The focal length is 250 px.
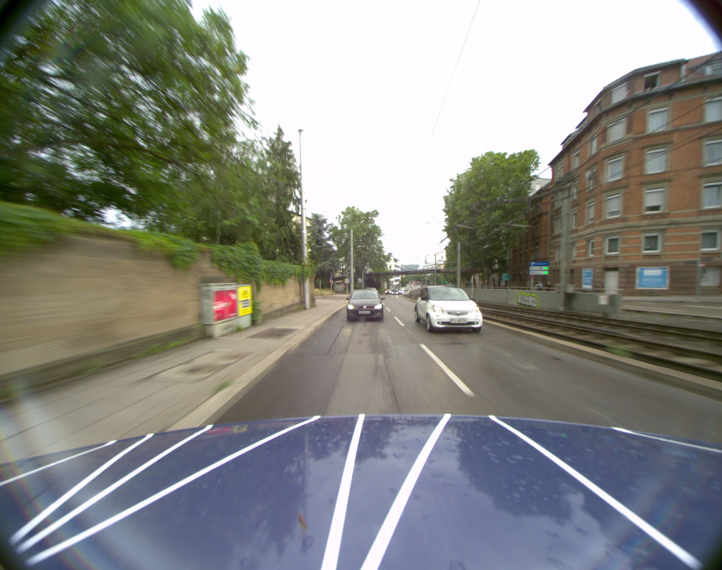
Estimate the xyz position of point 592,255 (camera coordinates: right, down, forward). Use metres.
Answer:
(23.50, -3.35, 25.89)

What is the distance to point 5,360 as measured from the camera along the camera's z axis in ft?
10.6

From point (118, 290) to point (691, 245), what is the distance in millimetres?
35160

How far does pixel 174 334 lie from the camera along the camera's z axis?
19.4ft

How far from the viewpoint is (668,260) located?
69.6 feet

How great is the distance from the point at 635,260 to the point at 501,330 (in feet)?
78.0

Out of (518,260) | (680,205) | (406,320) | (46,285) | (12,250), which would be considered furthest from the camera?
(518,260)

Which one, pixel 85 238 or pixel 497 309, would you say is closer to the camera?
pixel 85 238

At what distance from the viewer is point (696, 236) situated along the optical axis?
20390 mm

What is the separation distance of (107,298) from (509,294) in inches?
953

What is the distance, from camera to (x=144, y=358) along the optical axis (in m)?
5.06

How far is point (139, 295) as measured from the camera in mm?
5033

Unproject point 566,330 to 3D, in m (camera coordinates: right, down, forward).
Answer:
(7.18, 1.50, 8.93)

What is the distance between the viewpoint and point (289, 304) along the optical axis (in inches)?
537

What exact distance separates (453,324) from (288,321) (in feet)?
22.2

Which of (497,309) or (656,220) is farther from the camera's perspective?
(656,220)

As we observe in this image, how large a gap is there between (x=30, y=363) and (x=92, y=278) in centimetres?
141

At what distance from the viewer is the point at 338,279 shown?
6882 centimetres

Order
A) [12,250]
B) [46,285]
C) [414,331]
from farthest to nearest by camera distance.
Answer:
[414,331] → [46,285] → [12,250]

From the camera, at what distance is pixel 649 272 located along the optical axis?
2172cm

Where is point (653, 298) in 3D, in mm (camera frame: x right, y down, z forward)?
(22312, 845, 19435)

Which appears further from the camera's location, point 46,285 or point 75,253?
point 75,253

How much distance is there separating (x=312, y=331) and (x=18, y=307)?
243 inches
